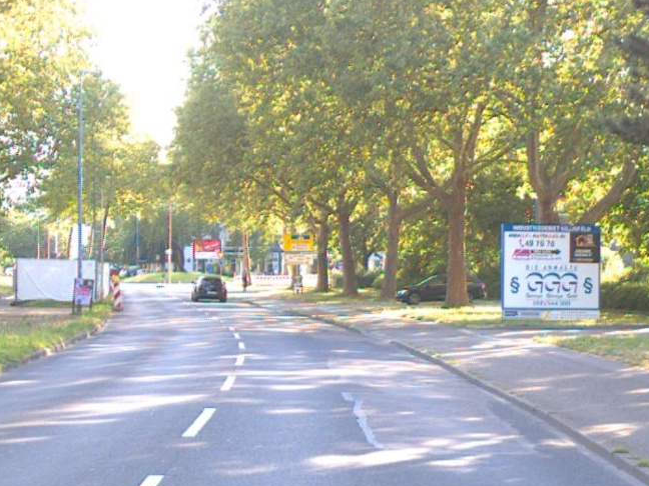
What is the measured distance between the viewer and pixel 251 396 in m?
20.6

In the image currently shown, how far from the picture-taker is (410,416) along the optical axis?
17.7 metres

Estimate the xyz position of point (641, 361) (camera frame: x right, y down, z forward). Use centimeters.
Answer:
(550, 196, 2781)

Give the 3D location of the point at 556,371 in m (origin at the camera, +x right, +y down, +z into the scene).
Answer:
(3.93, 2.07, 27.14)

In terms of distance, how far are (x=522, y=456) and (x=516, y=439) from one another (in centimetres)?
132

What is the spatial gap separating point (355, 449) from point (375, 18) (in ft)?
117

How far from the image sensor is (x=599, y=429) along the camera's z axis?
16.4 m

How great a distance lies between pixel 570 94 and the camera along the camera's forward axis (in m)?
44.2

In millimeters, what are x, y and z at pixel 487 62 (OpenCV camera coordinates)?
(4511, -4778, 44646)

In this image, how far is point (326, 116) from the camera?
64014mm

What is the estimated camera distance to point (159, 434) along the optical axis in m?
15.5

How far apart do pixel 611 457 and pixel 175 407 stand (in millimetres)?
6280

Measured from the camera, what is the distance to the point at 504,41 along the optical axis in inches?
1734

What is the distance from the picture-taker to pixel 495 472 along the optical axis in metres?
12.9

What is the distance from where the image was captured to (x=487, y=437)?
1576cm
